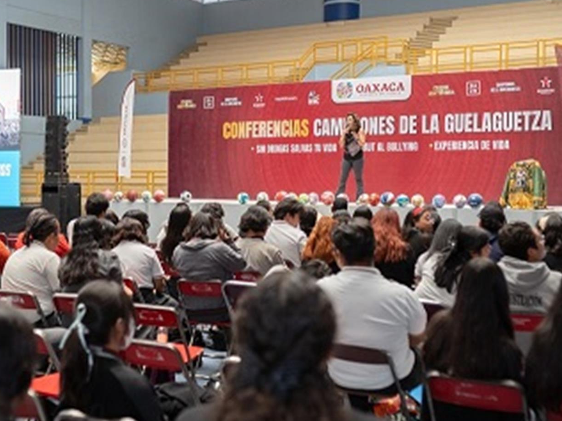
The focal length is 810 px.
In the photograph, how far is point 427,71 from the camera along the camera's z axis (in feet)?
57.0

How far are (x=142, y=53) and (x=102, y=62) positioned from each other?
1187 millimetres

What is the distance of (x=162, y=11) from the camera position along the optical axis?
24501 millimetres

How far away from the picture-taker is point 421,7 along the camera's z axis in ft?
74.4

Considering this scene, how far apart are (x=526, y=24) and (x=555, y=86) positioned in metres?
7.19

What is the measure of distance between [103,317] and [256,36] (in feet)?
72.9

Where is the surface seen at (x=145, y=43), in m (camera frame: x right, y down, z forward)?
(-4.00, -4.92, 23.87)

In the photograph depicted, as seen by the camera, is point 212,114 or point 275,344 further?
point 212,114

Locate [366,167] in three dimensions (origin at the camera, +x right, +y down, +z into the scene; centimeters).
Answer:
(156, -79, 1503)

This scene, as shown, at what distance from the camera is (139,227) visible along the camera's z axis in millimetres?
5880

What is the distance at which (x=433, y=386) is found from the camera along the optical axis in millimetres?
2999

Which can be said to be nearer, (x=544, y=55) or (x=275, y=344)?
(x=275, y=344)

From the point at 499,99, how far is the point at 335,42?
7632 millimetres

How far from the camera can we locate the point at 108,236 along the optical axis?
6.24 metres

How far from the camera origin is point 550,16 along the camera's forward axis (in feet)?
64.3

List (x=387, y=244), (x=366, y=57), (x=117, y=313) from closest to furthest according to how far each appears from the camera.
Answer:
1. (x=117, y=313)
2. (x=387, y=244)
3. (x=366, y=57)

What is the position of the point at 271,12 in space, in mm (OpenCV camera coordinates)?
(-295, -5999, 24838)

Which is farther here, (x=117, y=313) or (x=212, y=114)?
(x=212, y=114)

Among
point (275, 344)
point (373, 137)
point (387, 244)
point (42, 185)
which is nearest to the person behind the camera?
point (275, 344)

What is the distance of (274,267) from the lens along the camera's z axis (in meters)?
5.42

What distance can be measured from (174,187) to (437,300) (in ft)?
42.5

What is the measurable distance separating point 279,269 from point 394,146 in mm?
10670

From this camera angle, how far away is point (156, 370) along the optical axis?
474 cm
